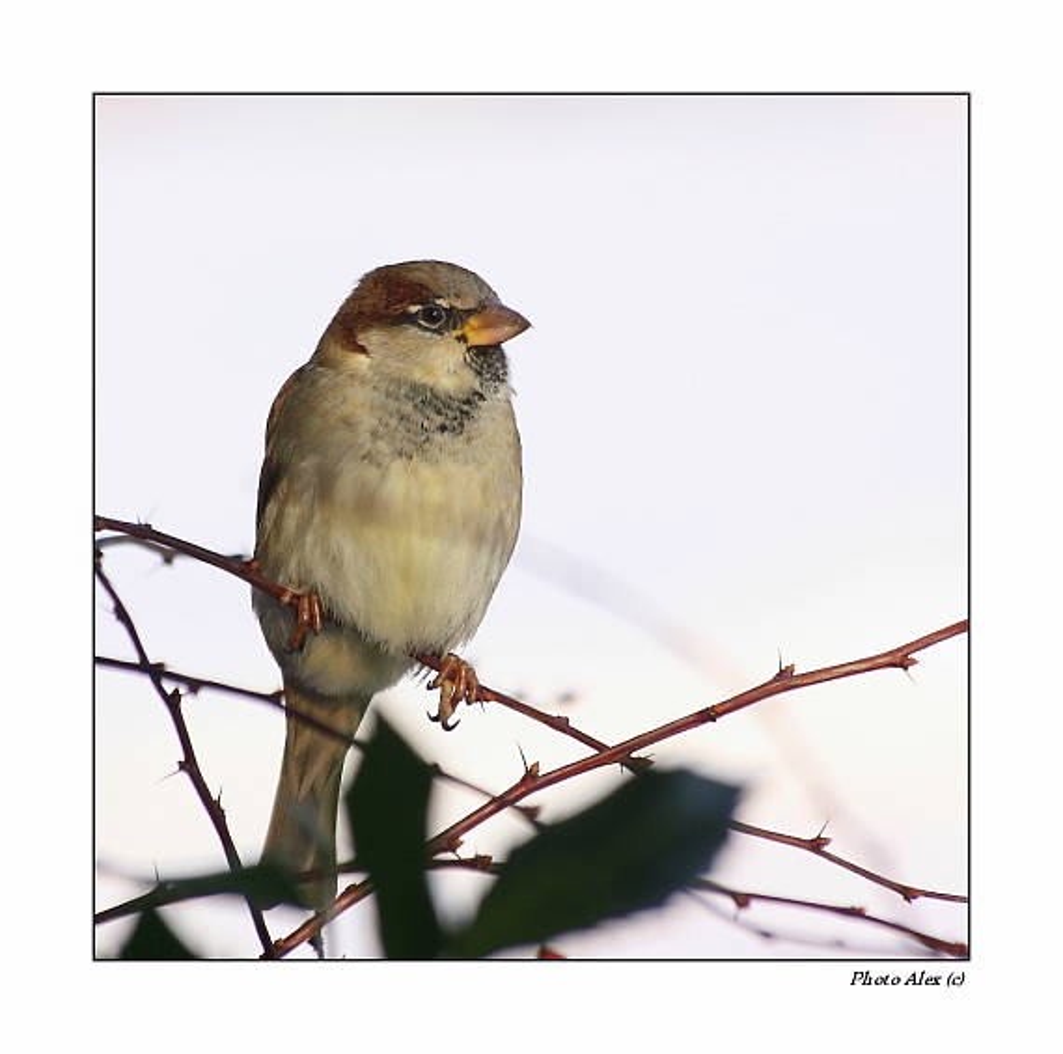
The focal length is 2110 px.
Can you tell how far the bird is from the camera?
43.5 cm.
Does the bird measure less than 2 cm from side to side? Write 1 for yes and 0 for no.
0
